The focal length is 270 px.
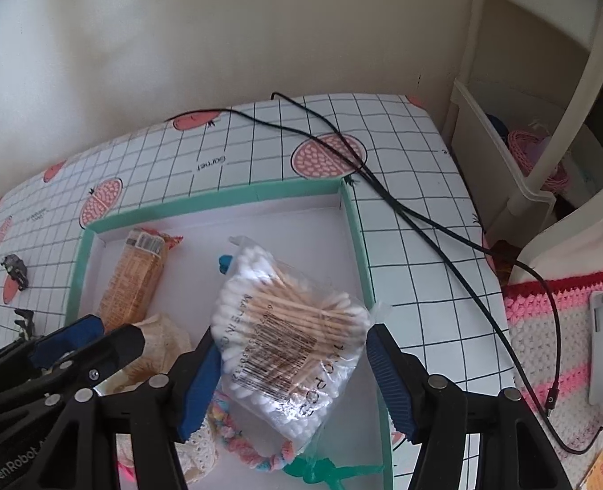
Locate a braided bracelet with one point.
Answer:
(241, 440)

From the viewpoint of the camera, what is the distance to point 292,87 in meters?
0.34

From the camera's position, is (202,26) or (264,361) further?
(202,26)

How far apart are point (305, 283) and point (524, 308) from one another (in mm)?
175

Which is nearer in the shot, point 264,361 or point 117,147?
point 264,361

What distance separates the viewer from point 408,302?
171 mm

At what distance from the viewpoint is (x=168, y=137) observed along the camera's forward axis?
28.2 cm

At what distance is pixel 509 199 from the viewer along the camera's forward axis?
0.22 metres

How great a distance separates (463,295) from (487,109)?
32.4 cm

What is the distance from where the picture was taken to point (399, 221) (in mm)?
201

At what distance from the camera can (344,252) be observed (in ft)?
0.62

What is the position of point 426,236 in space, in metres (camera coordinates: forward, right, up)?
(0.190, 0.093, 0.007)

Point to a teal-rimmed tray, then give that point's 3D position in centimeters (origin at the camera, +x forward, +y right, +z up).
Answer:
[210,202], at (19.6, -6.8, 3.2)

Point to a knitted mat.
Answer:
(536, 334)

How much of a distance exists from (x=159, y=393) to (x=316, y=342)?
0.212 ft

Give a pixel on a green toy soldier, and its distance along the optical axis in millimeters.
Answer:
(330,475), 109 millimeters

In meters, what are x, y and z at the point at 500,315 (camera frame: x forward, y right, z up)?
(0.157, 0.147, -0.050)

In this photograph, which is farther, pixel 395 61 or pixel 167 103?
pixel 167 103

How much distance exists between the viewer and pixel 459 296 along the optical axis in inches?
6.65

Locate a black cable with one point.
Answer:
[424,226]

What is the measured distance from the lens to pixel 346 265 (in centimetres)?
18.5

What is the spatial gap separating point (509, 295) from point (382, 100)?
0.24 metres
